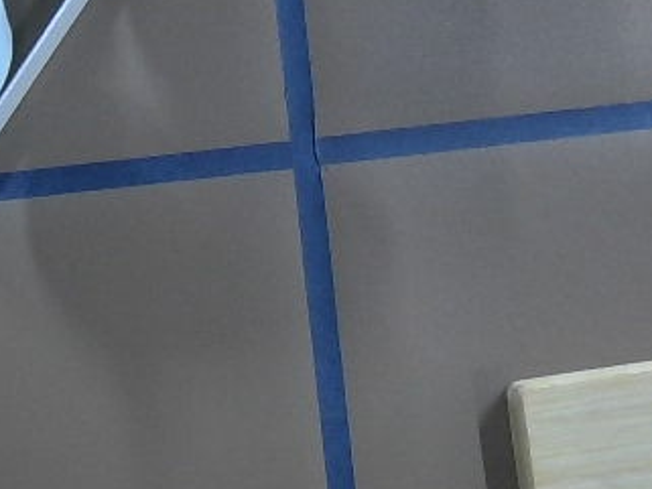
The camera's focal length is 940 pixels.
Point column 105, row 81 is 0 millimetres above the work surface.
